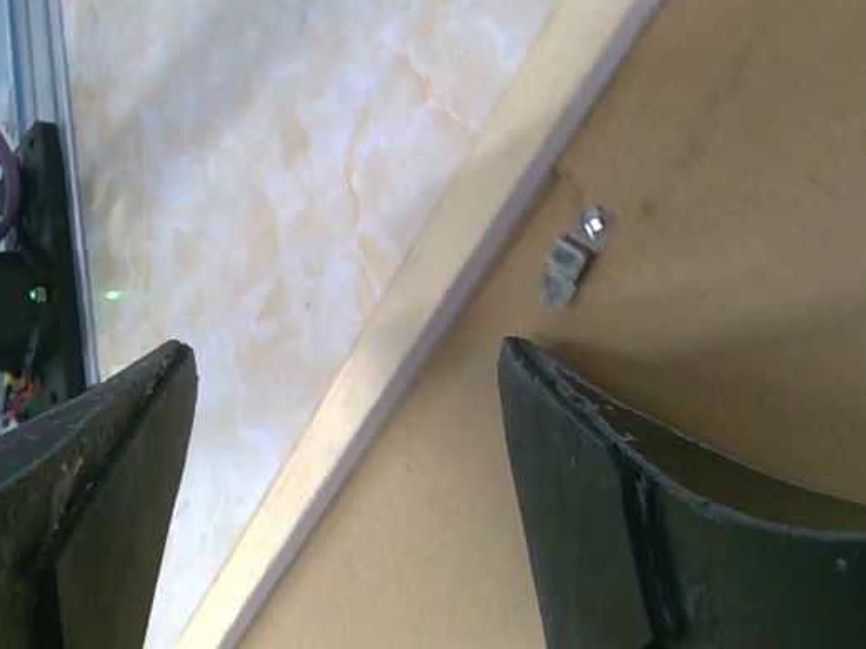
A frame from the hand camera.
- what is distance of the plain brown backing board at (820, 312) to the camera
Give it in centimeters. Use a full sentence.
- The plain brown backing board sits 11.2cm from the camera.
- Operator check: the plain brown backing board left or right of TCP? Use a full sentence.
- Aligning the TCP with the plain brown backing board requires a shift to the right.
